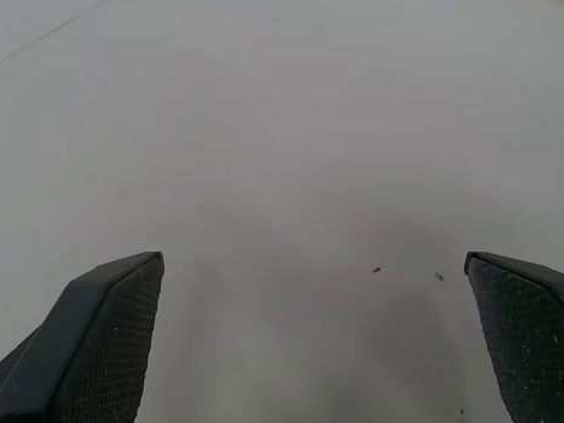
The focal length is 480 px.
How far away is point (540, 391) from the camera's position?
0.072 meters

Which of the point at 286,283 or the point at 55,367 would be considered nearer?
the point at 55,367

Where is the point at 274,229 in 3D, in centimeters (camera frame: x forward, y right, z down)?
(12.9, -0.2, 0.5)

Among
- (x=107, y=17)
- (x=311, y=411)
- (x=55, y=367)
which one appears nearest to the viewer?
(x=55, y=367)

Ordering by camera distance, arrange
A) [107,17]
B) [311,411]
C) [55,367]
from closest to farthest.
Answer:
[55,367] < [311,411] < [107,17]

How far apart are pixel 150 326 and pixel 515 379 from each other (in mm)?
67

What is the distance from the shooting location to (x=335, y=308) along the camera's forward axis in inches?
4.56

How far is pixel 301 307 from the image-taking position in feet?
0.385

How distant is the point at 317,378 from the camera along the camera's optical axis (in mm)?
108

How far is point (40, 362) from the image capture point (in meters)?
0.059

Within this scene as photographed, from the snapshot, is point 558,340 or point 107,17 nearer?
point 558,340

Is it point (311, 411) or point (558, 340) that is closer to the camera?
point (558, 340)

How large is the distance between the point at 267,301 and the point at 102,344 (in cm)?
5.7

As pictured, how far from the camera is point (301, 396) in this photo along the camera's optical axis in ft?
0.350

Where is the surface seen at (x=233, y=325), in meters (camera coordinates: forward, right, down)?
(0.116, -0.012, 0.028)

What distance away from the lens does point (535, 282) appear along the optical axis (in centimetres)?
7.7

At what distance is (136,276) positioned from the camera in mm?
84

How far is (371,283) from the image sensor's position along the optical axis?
117 millimetres

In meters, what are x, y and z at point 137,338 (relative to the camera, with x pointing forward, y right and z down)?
(0.084, -0.026, 0.023)
